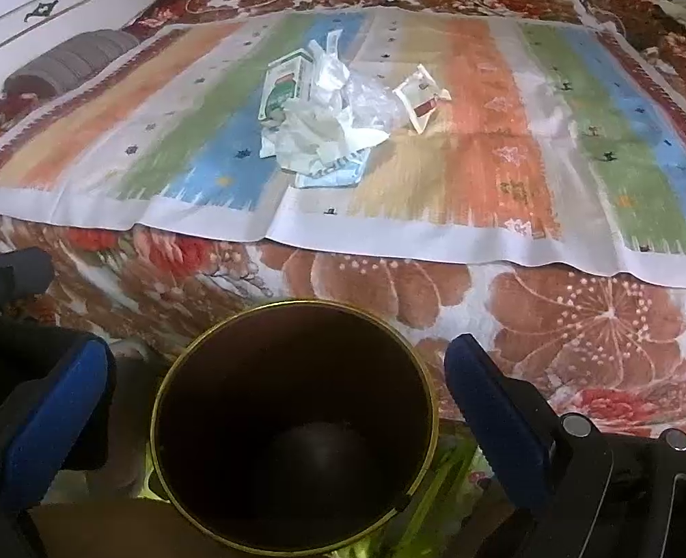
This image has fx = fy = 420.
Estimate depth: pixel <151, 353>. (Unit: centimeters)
The depth is 65.9 centimeters.
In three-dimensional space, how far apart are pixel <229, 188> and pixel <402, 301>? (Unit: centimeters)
Straight line: 23.6 centimeters.
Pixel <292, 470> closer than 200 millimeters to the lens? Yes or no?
No
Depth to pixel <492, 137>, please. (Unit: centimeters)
Depth: 50.4 centimeters.
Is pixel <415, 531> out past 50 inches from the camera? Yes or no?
No
